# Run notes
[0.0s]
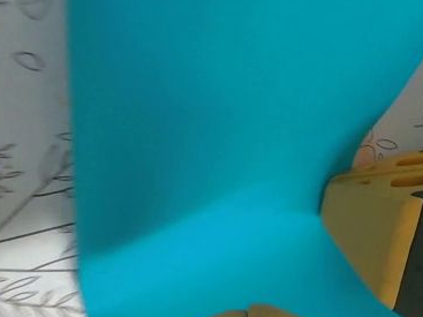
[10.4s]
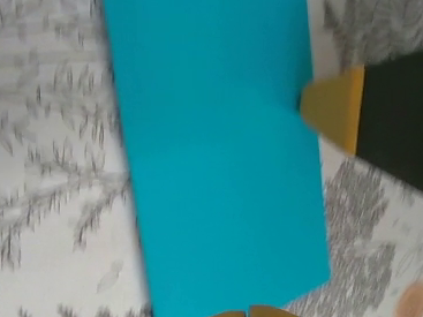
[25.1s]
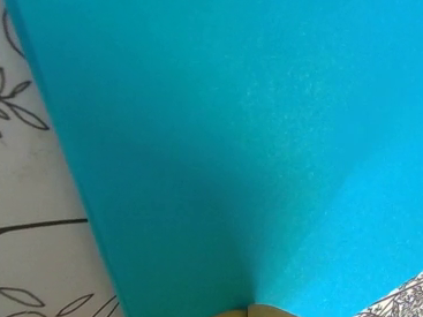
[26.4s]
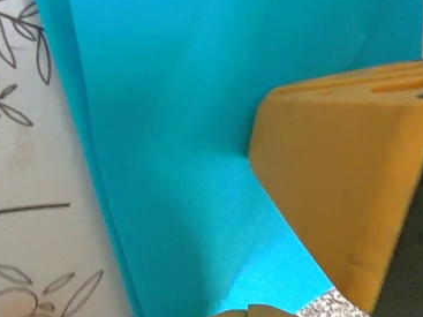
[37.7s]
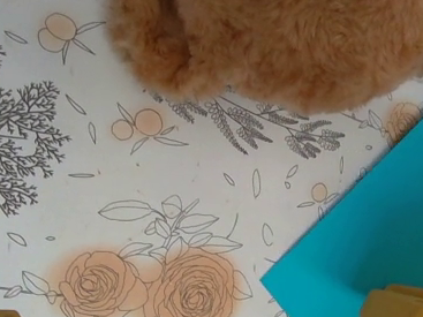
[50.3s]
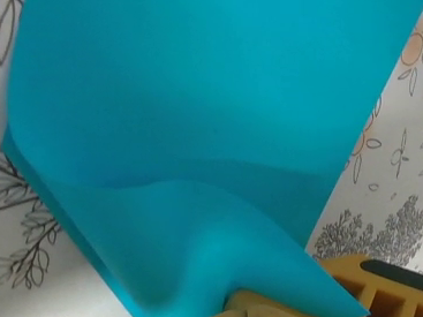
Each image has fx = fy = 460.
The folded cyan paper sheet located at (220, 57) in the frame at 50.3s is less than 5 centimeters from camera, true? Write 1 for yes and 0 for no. 0
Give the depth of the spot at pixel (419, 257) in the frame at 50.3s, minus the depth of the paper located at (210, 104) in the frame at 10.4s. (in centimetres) 3.8
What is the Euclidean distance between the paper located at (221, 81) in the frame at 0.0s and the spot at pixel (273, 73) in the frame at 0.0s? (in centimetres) 1.7
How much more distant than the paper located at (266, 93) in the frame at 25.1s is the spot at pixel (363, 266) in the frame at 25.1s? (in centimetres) 3.4
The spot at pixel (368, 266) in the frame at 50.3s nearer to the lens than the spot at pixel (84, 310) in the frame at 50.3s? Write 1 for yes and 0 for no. 0
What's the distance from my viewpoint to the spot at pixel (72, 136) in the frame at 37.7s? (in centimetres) 17.5
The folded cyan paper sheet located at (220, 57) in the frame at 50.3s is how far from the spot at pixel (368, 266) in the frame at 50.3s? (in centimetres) 7.3
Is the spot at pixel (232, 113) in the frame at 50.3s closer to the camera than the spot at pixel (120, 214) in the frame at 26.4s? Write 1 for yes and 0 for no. 0
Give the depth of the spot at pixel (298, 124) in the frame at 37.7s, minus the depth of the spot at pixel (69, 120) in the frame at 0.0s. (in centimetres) 10.0
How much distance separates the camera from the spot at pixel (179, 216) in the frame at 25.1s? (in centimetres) 7.3
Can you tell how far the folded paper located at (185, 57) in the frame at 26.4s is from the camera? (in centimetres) 8.0
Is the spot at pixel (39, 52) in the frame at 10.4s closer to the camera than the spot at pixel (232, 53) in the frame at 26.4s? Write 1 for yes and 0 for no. 0
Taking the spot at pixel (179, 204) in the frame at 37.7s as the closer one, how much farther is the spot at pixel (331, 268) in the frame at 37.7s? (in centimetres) 3.1
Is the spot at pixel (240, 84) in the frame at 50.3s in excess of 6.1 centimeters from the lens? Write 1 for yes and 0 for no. 1
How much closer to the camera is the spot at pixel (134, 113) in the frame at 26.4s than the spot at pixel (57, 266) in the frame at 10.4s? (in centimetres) 8.4
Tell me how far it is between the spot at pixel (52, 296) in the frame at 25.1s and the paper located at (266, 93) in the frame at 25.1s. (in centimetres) 4.5
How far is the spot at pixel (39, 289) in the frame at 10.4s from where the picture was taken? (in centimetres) 16.0
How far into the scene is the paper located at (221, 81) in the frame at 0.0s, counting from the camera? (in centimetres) 12.6
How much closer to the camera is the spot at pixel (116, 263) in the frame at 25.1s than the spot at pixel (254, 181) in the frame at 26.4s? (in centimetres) 2.7
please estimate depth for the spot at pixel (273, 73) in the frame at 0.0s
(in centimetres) 13.3
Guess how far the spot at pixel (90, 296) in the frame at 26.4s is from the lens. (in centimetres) 8.6
